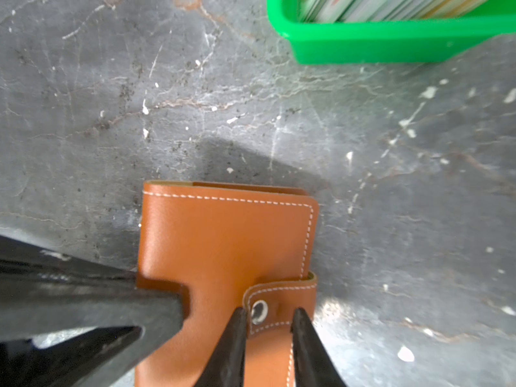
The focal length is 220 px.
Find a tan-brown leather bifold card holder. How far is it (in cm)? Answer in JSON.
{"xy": [227, 238], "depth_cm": 9.2}
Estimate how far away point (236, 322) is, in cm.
8.1
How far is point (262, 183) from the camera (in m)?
0.122
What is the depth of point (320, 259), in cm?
12.1
